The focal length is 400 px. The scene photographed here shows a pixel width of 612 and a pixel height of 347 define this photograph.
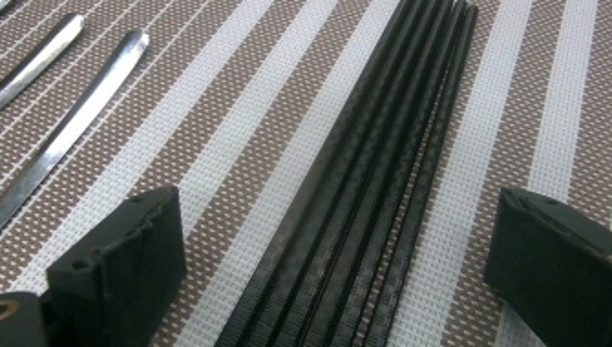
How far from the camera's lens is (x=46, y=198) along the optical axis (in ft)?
0.363

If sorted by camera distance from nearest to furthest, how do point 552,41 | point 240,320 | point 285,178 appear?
point 240,320 → point 285,178 → point 552,41

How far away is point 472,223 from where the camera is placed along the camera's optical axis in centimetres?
10.9

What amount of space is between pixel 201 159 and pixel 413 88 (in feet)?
0.229

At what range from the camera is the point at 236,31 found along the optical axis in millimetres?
145

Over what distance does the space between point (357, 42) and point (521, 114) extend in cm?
6.0

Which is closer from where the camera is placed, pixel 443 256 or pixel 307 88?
pixel 443 256

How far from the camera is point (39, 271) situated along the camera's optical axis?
0.100 meters

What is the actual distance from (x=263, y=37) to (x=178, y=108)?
0.137 feet

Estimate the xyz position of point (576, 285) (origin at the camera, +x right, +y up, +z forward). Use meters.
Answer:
(0.044, -0.018, 0.064)

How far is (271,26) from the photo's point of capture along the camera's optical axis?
147 mm

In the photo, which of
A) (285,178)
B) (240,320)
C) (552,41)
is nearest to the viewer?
(240,320)

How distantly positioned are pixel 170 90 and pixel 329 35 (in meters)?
0.059

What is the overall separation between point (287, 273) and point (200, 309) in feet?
0.076

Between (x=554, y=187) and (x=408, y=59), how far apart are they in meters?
0.060

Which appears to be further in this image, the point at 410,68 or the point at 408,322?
the point at 410,68

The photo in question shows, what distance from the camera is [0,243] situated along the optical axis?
104 mm

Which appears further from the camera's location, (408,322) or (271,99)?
(271,99)

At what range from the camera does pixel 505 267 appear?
8.1 centimetres

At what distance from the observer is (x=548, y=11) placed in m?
0.153

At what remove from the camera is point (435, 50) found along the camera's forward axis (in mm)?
140

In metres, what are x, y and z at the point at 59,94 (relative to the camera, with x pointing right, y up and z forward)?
(-0.082, 0.026, 0.130)

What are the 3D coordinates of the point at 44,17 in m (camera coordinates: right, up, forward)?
(-0.099, 0.059, 0.149)
